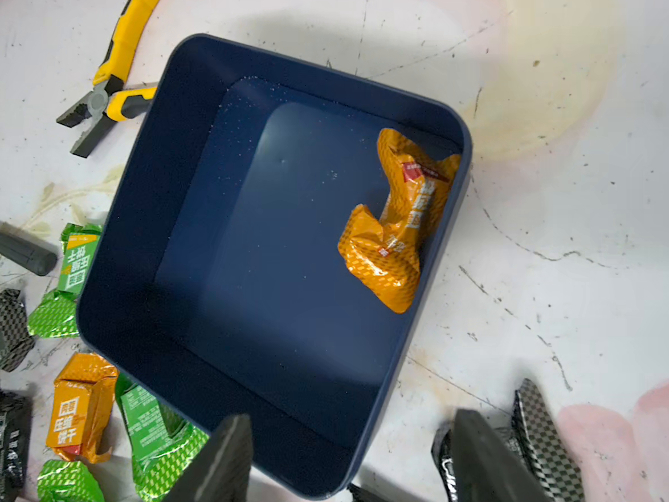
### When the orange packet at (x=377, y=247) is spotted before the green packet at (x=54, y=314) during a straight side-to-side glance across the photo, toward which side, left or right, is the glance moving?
left

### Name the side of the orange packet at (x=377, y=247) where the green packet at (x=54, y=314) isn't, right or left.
right

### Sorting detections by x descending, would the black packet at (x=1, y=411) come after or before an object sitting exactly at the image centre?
after

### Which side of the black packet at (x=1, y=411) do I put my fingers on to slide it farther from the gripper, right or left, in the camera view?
right

